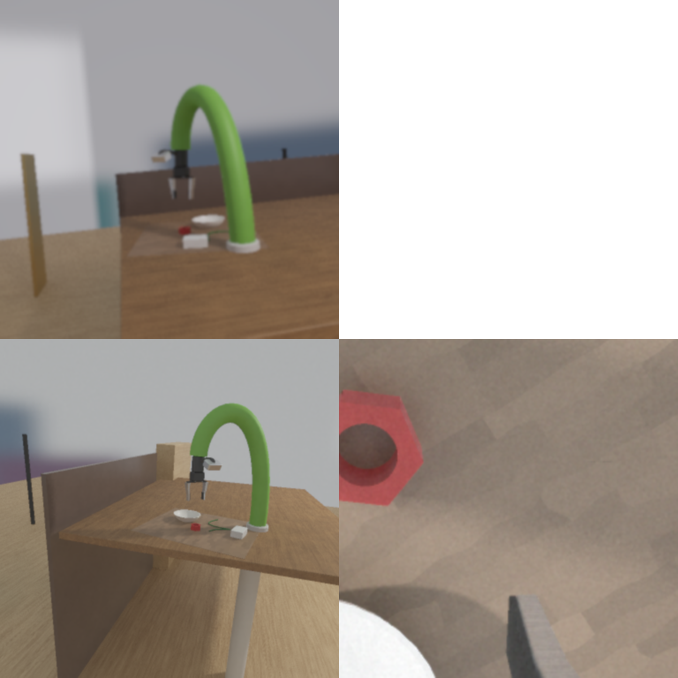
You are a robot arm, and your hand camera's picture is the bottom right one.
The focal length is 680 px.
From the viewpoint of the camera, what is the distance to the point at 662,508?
29.8cm

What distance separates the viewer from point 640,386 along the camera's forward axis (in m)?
0.275

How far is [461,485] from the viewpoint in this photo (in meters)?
0.279

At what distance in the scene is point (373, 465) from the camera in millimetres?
270

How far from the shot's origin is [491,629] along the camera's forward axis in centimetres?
30.8
